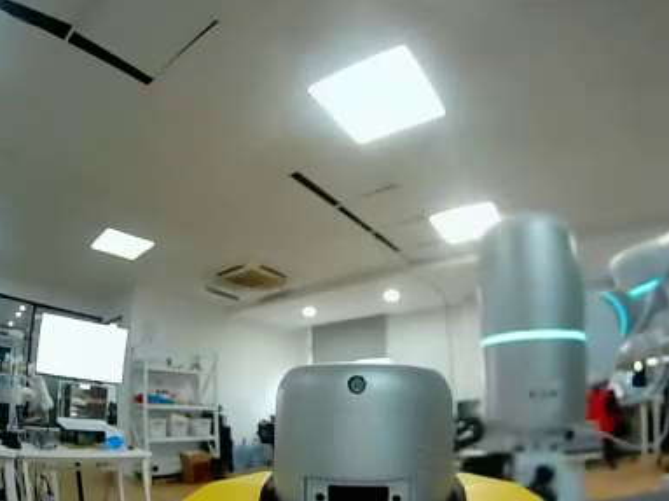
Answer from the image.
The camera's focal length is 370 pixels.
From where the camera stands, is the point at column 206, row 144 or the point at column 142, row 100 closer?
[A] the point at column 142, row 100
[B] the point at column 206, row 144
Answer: [A] the point at column 142, row 100
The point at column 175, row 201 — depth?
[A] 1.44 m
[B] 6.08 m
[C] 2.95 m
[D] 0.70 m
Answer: [C] 2.95 m
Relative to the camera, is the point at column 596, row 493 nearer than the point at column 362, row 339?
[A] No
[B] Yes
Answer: [B] Yes
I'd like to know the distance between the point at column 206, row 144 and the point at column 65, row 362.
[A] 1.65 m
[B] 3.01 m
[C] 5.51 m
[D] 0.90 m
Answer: [A] 1.65 m
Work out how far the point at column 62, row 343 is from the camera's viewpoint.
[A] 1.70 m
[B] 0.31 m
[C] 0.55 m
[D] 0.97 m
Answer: [A] 1.70 m
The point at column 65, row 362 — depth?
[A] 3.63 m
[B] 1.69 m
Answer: [B] 1.69 m
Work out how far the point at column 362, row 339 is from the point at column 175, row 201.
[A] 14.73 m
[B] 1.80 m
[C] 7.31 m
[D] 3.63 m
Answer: [D] 3.63 m
